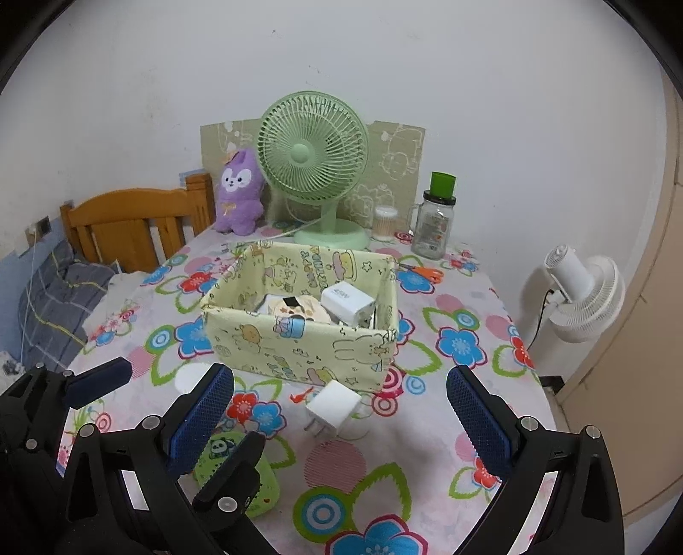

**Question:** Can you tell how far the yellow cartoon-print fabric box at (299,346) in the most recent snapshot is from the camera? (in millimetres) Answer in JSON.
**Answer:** {"answer_mm": 239}

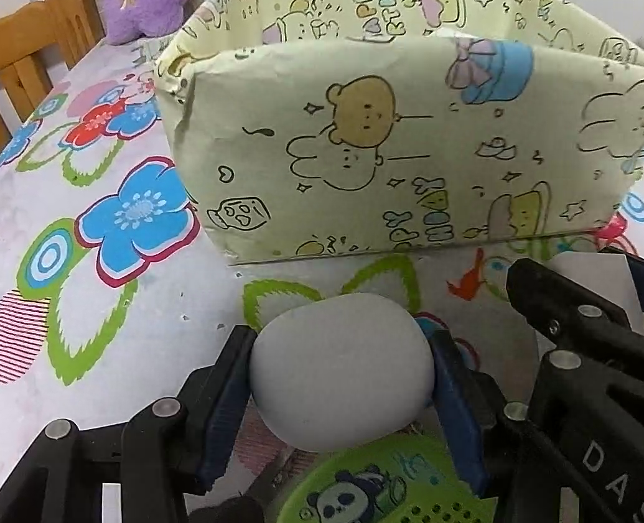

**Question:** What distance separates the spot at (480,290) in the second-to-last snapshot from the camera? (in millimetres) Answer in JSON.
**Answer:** {"answer_mm": 463}

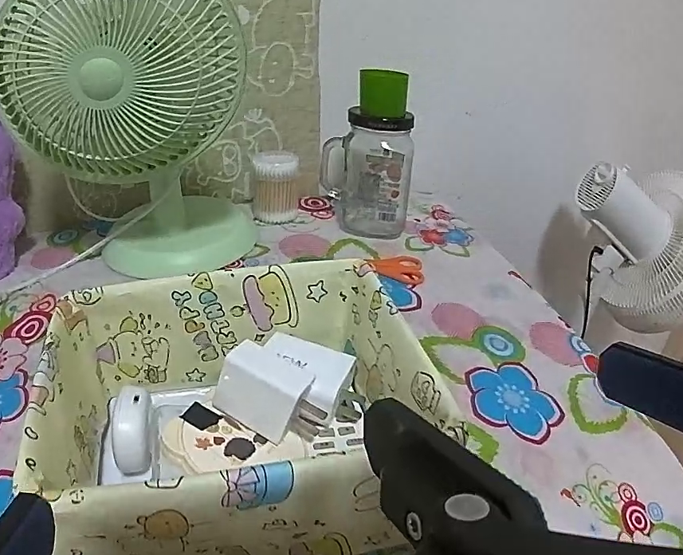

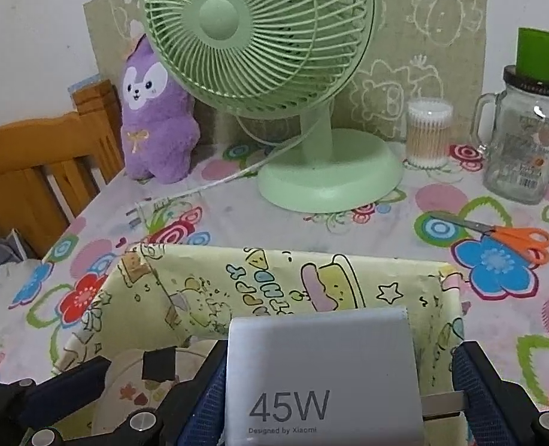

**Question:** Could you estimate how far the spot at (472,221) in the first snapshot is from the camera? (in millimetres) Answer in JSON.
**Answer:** {"answer_mm": 633}

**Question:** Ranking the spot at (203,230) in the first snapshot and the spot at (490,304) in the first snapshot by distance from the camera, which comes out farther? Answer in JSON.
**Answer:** {"answer": "spot at (203,230) in the first snapshot"}

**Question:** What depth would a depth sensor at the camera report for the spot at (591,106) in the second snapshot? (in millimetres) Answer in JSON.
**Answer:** {"answer_mm": 100}

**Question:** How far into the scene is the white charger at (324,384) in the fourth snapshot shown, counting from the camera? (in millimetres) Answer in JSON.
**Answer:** {"answer_mm": 92}

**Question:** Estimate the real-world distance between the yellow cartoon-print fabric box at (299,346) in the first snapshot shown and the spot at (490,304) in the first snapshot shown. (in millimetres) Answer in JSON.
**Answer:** {"answer_mm": 368}

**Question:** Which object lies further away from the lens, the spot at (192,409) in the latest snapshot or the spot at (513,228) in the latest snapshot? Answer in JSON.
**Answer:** {"answer": "spot at (513,228) in the latest snapshot"}

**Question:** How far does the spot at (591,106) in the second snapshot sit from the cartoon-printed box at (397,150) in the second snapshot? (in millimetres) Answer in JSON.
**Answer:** {"answer_mm": 73}

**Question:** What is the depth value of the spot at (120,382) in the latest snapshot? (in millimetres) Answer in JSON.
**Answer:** {"answer_mm": 150}

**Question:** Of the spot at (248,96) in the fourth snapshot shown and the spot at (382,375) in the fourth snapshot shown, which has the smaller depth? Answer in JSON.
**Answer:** {"answer": "spot at (382,375) in the fourth snapshot shown"}

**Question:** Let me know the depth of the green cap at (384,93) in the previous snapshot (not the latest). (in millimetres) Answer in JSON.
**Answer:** {"answer_mm": 485}

